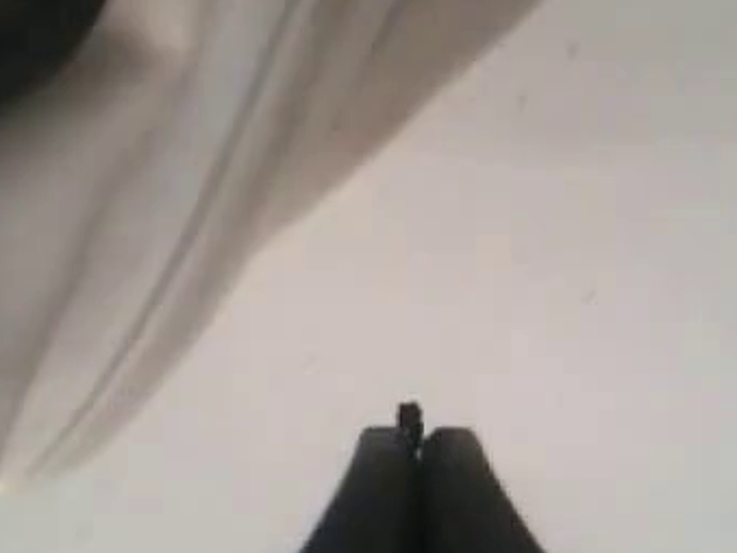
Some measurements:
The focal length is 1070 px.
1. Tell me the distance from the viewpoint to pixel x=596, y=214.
184 millimeters
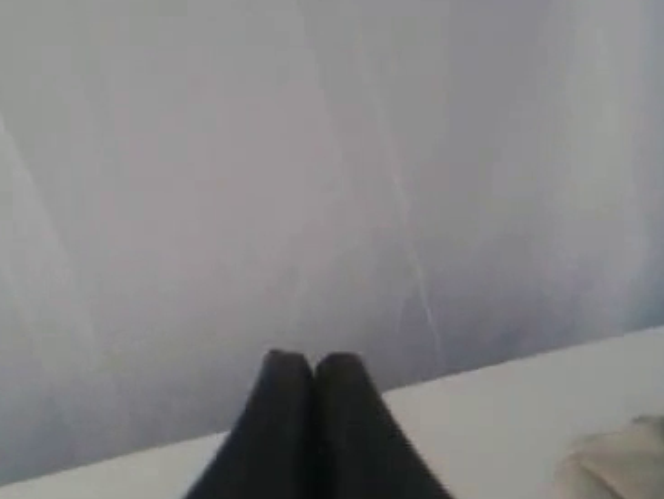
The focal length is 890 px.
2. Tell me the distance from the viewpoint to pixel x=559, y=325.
866 millimeters
